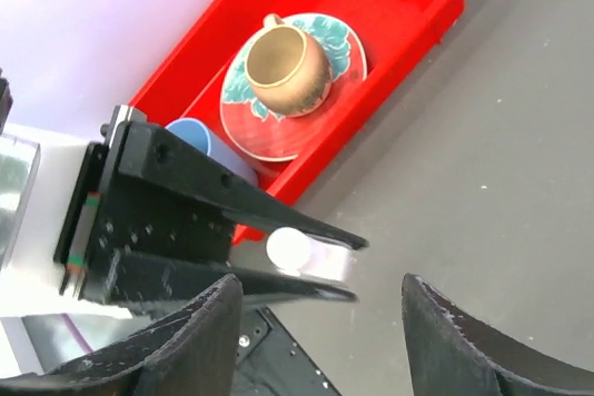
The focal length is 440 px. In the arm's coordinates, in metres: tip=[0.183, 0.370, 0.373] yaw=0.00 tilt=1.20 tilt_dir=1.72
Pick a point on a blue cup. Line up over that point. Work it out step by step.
Blue cup: pixel (189, 129)
Where the gripper would land: (445, 332)
Error right in the image: about -0.265 m
Error up in the image: about 0.232 m
Image right, in the arm's axes = (cos(yaw), sin(yaw)) = (cos(0.00), sin(0.00)) = (1.000, 0.000)
Image up, in the arm's axes = (-sin(yaw), cos(yaw)) = (0.000, 1.000)
Move = error right * image right + error up * image up = -0.265 * (1.000, 0.000) + 0.232 * (0.000, 1.000) = (-0.265, 0.232) m
Goal = tip + move = (0.183, 0.370) + (-0.265, 0.232) = (-0.082, 0.602) m
Distance to move = sqrt((-0.265)^2 + 0.232^2) = 0.352 m
Already lined up (within 0.02 m)? 0.352 >= 0.02, so no
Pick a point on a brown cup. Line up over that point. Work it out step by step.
Brown cup: pixel (305, 77)
Where the gripper would land: (445, 332)
Error right in the image: about -0.126 m
Error up in the image: about 0.284 m
Image right, in the arm's axes = (cos(yaw), sin(yaw)) = (cos(0.00), sin(0.00)) = (1.000, 0.000)
Image up, in the arm's axes = (-sin(yaw), cos(yaw)) = (0.000, 1.000)
Move = error right * image right + error up * image up = -0.126 * (1.000, 0.000) + 0.284 * (0.000, 1.000) = (-0.126, 0.284) m
Goal = tip + move = (0.183, 0.370) + (-0.126, 0.284) = (0.057, 0.654) m
Distance to move = sqrt((-0.126)^2 + 0.284^2) = 0.311 m
Already lined up (within 0.02 m)? 0.311 >= 0.02, so no
